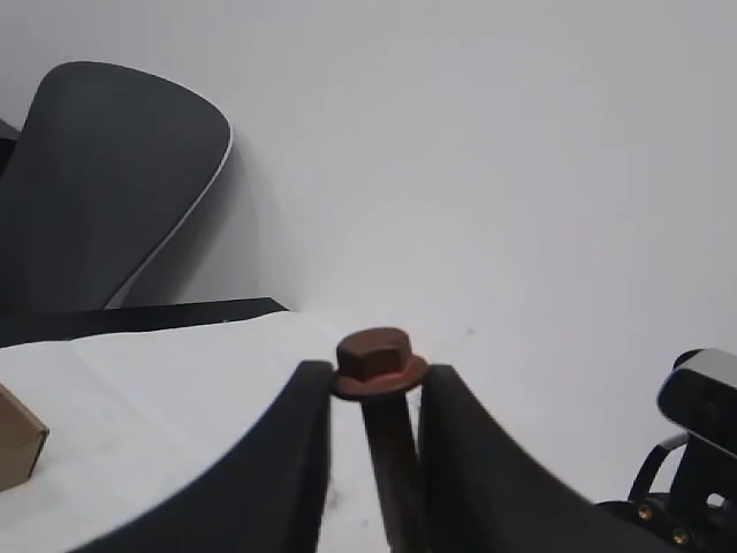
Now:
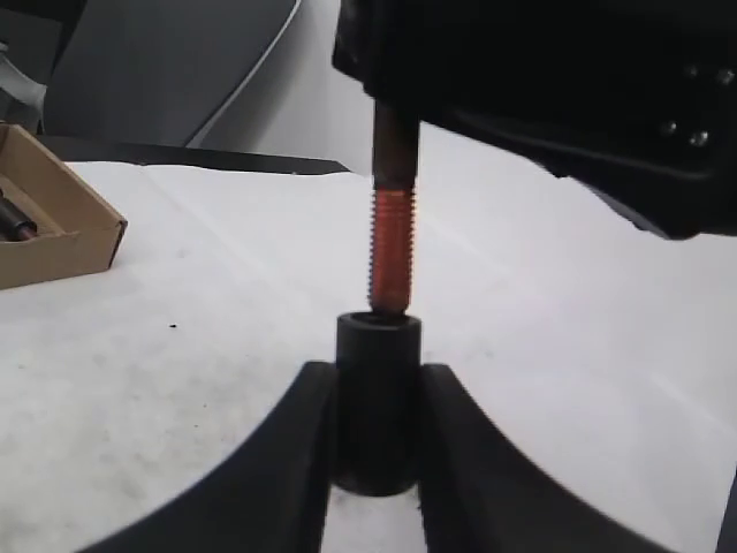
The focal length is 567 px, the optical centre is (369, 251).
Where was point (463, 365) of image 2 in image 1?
hidden
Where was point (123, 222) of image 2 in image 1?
[45, 432]
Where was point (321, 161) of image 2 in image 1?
[254, 301]
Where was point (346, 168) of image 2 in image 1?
[281, 306]
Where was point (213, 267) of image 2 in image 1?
[139, 456]
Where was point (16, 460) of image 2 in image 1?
out of view
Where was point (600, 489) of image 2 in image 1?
out of view
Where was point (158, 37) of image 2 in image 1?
[85, 186]
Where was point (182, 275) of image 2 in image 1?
[106, 472]
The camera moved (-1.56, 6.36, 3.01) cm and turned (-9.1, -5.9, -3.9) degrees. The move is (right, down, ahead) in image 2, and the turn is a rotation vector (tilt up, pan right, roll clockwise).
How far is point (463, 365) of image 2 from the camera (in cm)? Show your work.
Same point in image 1: hidden, so can't triangulate
Depth ~ 49.7 cm
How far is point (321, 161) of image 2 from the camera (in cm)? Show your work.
Same point in image 1: (254, 301)
Lens distortion: small
Without the rotation = (254, 301) rotated by (9.1, 5.9, 3.9) degrees = (314, 205)
Parallax in y = 205 - 161 = 44 px
Pixels from centre = 205 - 251 = -46 px
Depth = (focal length * move down - pixels from centre * move ahead) / parallax = (567 * 6.36 - (-46) * 3.01) / 44 = (3606.12 - (-138.46)) / 44 = 3744.58 / 44 = 85.1 cm
